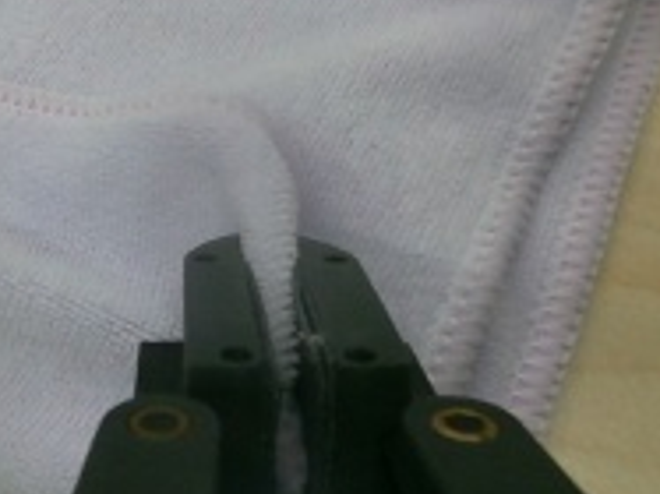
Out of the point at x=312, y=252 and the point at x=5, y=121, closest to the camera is the point at x=312, y=252.
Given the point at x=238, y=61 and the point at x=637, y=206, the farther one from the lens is the point at x=238, y=61.
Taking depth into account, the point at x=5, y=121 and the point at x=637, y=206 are 12 centimetres apart.
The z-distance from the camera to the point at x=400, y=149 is 13 centimetres.
